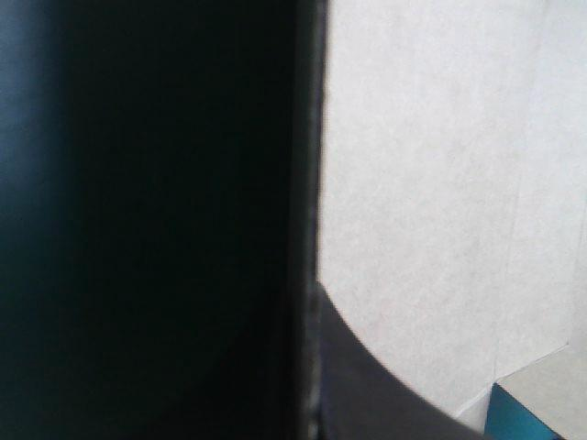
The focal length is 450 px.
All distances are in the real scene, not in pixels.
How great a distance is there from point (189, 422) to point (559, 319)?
0.378 metres

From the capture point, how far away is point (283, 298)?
10.6 centimetres

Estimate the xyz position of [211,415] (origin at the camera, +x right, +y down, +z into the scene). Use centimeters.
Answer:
(-1.1, 3.1, 6.4)

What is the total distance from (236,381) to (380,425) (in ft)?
0.081

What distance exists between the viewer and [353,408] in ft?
0.213

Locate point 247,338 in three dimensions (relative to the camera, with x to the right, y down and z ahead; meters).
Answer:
(-0.008, 0.027, 0.088)

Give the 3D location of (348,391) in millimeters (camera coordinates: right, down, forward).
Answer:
(9, 30, 70)

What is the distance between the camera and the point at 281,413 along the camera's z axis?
0.066 m

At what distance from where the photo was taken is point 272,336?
8.8 cm

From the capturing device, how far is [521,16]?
0.823ft

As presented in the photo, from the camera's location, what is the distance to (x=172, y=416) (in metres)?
0.064

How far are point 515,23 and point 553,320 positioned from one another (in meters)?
0.230

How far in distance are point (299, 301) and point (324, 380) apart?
0.104 feet

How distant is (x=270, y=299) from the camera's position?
0.105 metres

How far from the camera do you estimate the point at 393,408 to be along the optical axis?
65 millimetres

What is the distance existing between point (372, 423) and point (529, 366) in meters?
0.338

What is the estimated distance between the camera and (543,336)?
34.5cm

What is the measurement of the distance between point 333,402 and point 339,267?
0.432ft
